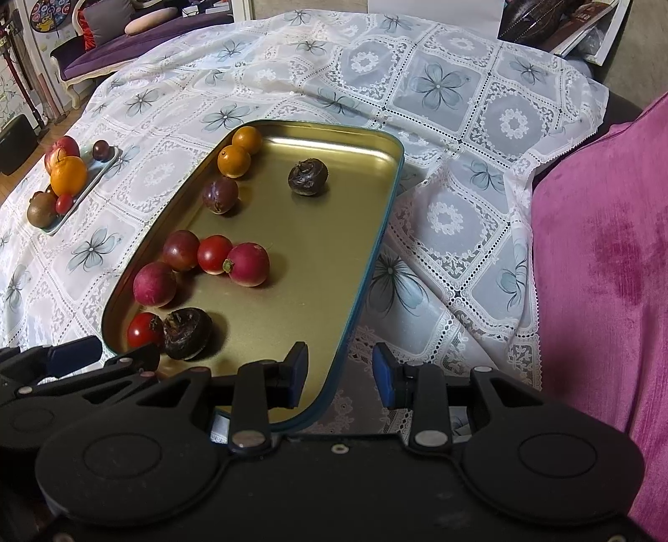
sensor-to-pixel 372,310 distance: 260mm
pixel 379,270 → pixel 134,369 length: 203mm
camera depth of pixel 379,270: 268mm
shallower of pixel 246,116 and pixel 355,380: pixel 355,380
